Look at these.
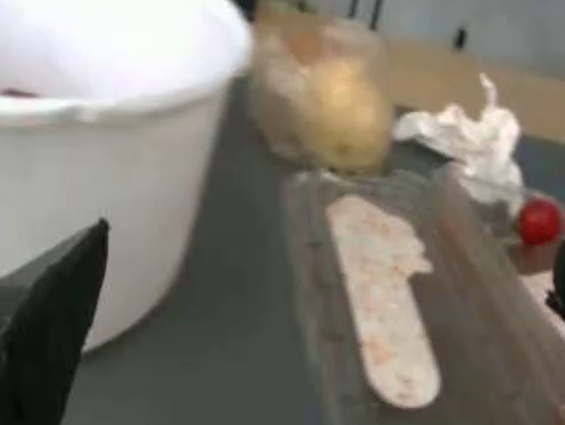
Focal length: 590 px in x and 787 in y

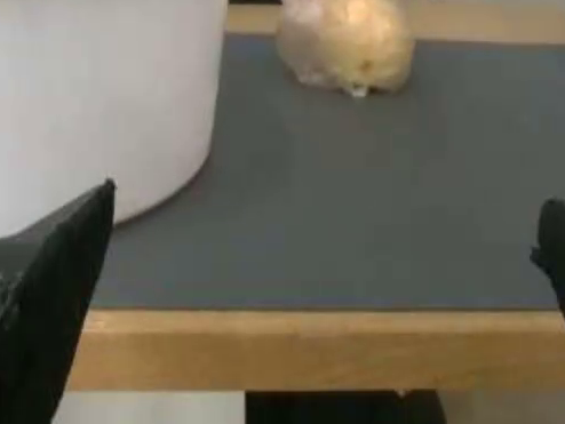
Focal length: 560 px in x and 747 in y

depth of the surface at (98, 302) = 21.3 cm.
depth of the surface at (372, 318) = 21.2 cm.
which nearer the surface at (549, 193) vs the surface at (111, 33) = The surface at (111, 33).
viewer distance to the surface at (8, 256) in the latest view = 9.7 cm.
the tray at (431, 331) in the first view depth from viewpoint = 29.6 cm.
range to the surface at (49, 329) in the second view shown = 10.0 cm.
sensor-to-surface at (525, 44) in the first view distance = 341.5 cm.
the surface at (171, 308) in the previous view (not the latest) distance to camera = 27.1 cm.
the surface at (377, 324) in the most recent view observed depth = 20.9 cm.
